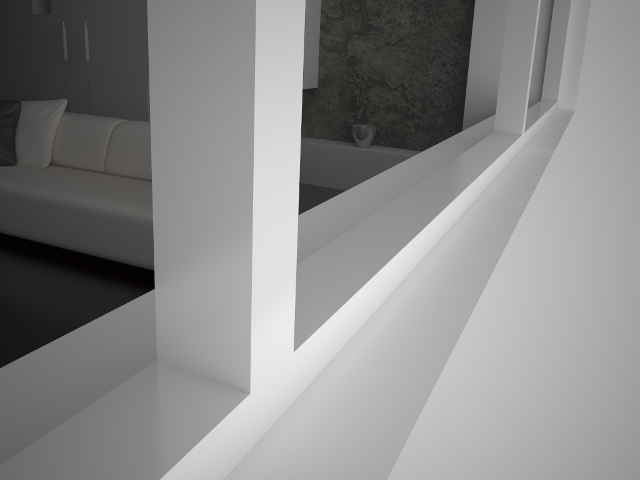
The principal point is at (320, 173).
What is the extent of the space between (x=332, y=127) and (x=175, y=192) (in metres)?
4.74

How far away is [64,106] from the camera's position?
3860mm

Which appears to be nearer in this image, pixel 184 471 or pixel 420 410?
pixel 184 471

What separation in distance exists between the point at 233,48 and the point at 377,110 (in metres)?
4.60

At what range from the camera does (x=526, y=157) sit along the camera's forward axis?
2.05 m

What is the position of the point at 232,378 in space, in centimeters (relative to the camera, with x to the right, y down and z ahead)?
(-8, 19, 50)

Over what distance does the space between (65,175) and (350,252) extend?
3139mm

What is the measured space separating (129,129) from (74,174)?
1.50 feet

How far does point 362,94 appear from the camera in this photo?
502 centimetres

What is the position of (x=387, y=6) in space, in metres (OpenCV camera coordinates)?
(0.58, -1.45, 4.76)

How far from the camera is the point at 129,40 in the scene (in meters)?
5.77

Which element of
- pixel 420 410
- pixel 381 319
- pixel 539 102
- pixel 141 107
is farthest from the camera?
pixel 141 107

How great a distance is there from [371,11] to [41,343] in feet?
12.1

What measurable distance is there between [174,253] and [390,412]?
280mm

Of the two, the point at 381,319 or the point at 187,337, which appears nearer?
the point at 187,337

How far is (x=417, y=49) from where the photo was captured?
4.71 m

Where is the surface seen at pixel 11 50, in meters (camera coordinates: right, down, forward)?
(-3.72, -1.48, 6.63)

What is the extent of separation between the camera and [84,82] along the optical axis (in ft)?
20.3

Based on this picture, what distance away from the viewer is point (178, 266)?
51 cm

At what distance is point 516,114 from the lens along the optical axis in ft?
7.21

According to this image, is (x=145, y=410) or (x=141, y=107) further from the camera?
(x=141, y=107)

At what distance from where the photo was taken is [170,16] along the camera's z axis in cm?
46

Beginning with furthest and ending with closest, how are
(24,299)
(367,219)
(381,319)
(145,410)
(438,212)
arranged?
(24,299) > (438,212) > (367,219) > (381,319) > (145,410)
